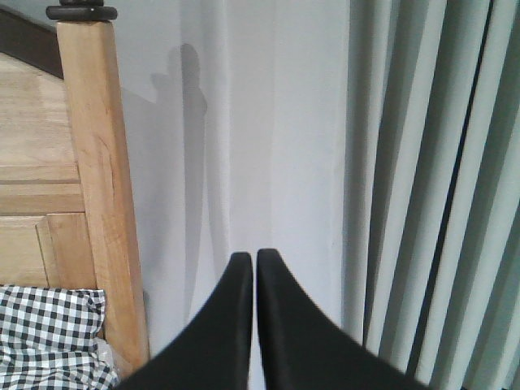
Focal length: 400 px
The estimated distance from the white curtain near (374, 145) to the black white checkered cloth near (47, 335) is 26.9 inches.
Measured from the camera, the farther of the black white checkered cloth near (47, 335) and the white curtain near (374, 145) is the white curtain.
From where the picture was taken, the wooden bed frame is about 26.4 inches away.
